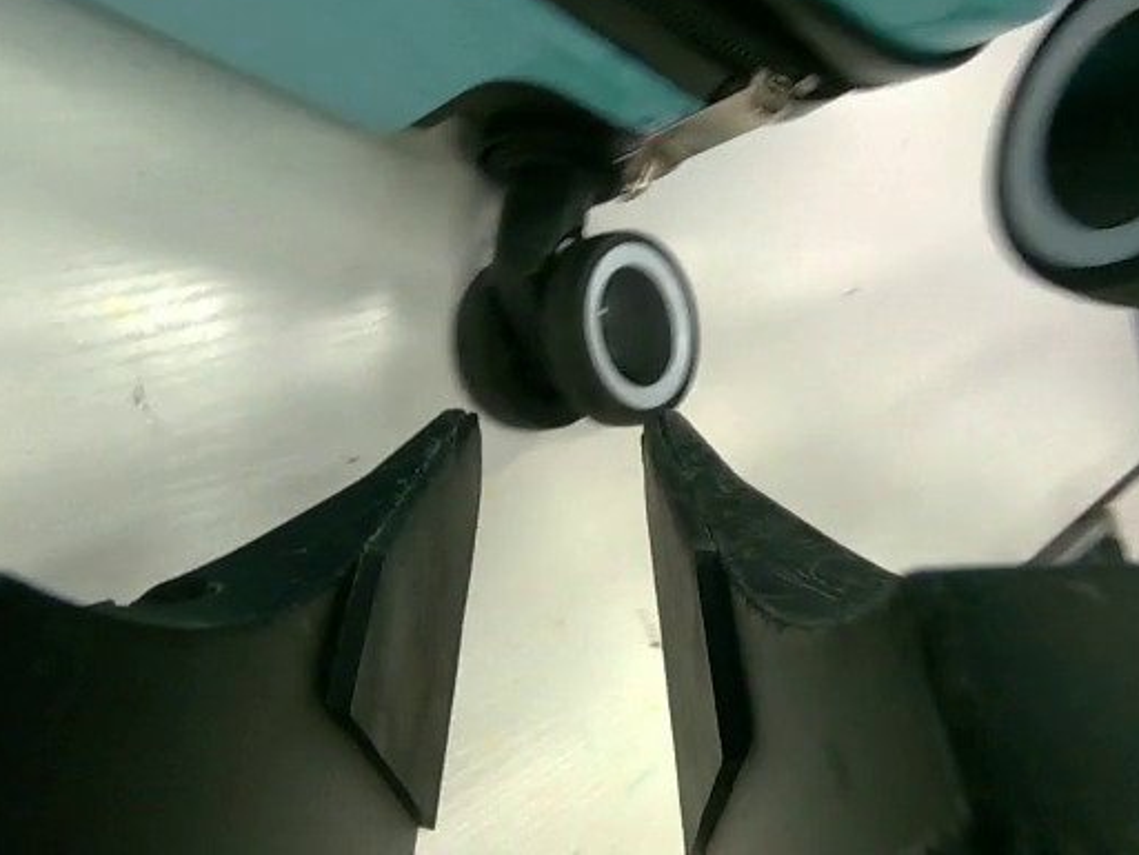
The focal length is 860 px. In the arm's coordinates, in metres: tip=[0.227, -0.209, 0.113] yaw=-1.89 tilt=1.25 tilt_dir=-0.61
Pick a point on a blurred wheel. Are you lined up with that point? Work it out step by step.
Blurred wheel: at (1137, 121)
Spot straight below the gripper: (317, 468)
Error right in the image ≈ 0.054 m
Error up in the image ≈ 0.043 m
Image right, in the arm's axes = (cos(yaw), sin(yaw)) = (cos(-1.89), sin(-1.89)) = (-0.314, -0.949)
Image up, in the arm's axes = (-sin(yaw), cos(yaw)) = (0.949, -0.314)
Move = error right × image right + error up × image up = 0.054 × (-0.314, -0.949) + 0.043 × (0.949, -0.314) = (0.024, -0.065) m
New position = tip + move = (0.227, -0.209) + (0.024, -0.065) = (0.251, -0.274) m
Distance to move = √(0.024² + (-0.065)²) = 0.069 m
Lined up (within 0.02 m)? 0.069 ≥ 0.02, so no
